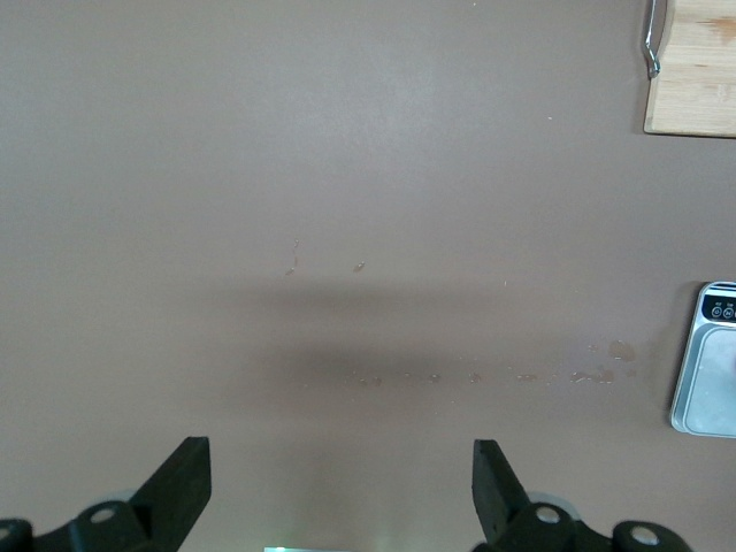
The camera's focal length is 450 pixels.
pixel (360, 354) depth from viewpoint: 57.6 centimeters.
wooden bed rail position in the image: Not found.
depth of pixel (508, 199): 53.5 centimeters.
